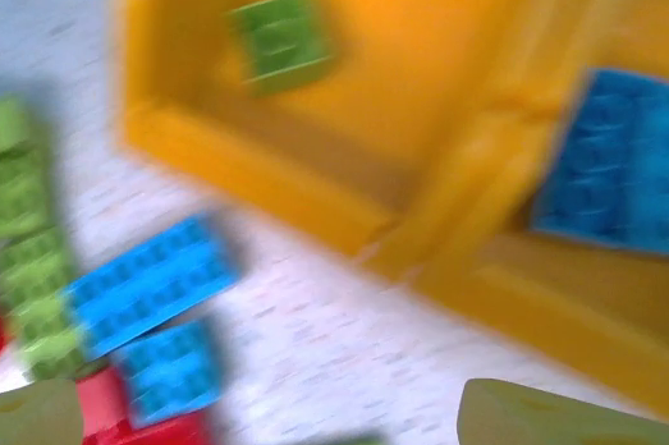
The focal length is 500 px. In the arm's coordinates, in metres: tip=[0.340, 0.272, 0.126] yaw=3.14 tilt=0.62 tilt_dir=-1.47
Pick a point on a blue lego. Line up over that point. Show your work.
Blue lego: at (605, 163)
Where the gripper would land: (289, 346)
Offset right in the image ≈ 0.117 m
Offset up in the image ≈ 0.066 m
Image right, in the arm's axes = (cos(yaw), sin(yaw)) = (cos(3.14), sin(3.14)) = (-1.000, 0.002)
Image up, in the arm's axes = (-sin(yaw), cos(yaw)) = (-0.002, -1.000)
Move = offset right * image right + offset up * image up = 0.117 * (-1.000, 0.002) + 0.066 * (-0.002, -1.000) = (-0.117, -0.066) m
New position = tip + move = (0.340, 0.272) + (-0.117, -0.066) = (0.223, 0.206) m
Length of the move = sqrt((-0.117)^2 + (-0.066)^2) = 0.134 m
Lined up before moving (within 0.02 m)? 0.134 >= 0.02, so no
